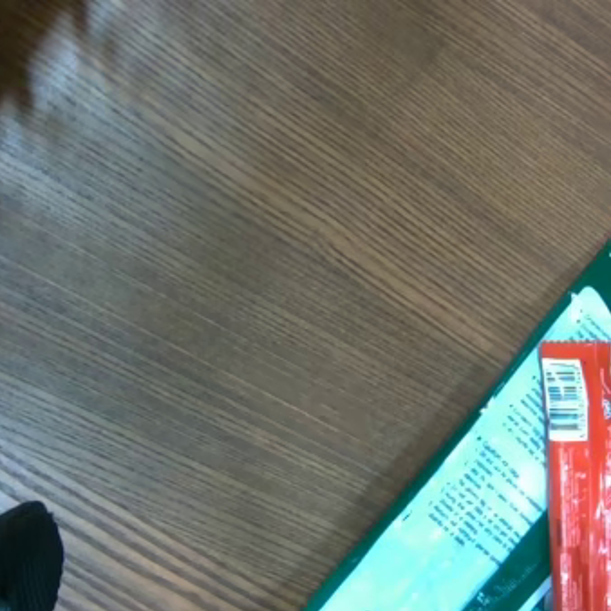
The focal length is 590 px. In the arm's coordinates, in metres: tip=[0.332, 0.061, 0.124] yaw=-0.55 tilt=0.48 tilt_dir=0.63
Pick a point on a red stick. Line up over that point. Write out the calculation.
Red stick: pixel (579, 488)
Where the gripper would land: (295, 408)
Error right in the picture ≈ 0.110 m
Error up in the picture ≈ -0.030 m
Picture right, in the arm's axes = (cos(yaw), sin(yaw)) = (cos(-0.55), sin(-0.55)) = (0.853, -0.523)
Picture up, in the arm's axes = (-sin(yaw), cos(yaw)) = (0.523, 0.853)
Move = error right × picture right + error up × picture up = 0.110 × (0.853, -0.523) + (-0.030) × (0.523, 0.853) = (0.078, -0.083) m
Goal = tip + move = (0.332, 0.061) + (0.078, -0.083) = (0.410, -0.022) m
Distance to move = √(0.078² + (-0.083)²) = 0.114 m
Lined up before the move (within 0.02 m)? 0.114 ≥ 0.02, so no
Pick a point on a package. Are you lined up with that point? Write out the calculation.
Package: pixel (474, 525)
Where the gripper would land: (295, 408)
Error right in the picture ≈ 0.071 m
Error up in the picture ≈ -0.047 m
Picture right, in the arm's axes = (cos(yaw), sin(yaw)) = (cos(-0.55), sin(-0.55)) = (0.853, -0.523)
Picture up, in the arm's axes = (-sin(yaw), cos(yaw)) = (0.523, 0.853)
Move = error right × picture right + error up × picture up = 0.071 × (0.853, -0.523) + (-0.047) × (0.523, 0.853) = (0.036, -0.077) m
Goal = tip + move = (0.332, 0.061) + (0.036, -0.077) = (0.368, -0.016) m
Distance to move = √(0.036² + (-0.077)²) = 0.085 m
Lined up (within 0.02 m)? 0.085 ≥ 0.02, so no
